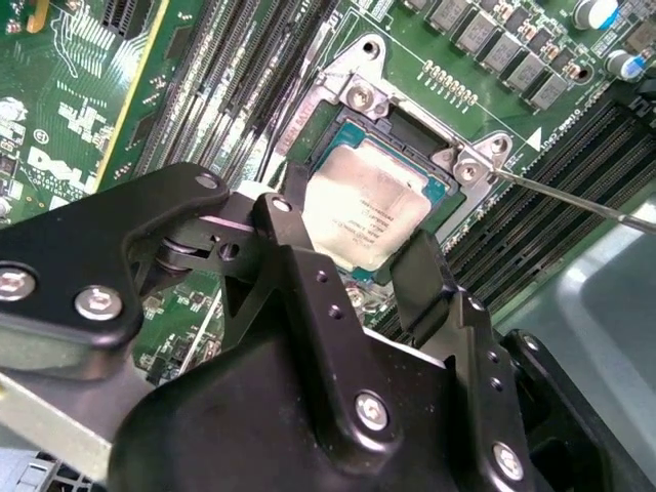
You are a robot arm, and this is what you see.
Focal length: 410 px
How far is the green motherboard @ (81,123) to the cpu @ (371,205)?
A: 10.7 cm
B: 6.0 cm
A
depth of the spot at pixel (33,85)
A: 1.5 cm
B: 3.1 cm
C: 6.5 cm
D: 13.6 cm
D
How much more distant than the thin socket lever @ (574,201) is the cpu @ (371,205)?
A: 1.7 cm
B: 3.8 cm
B
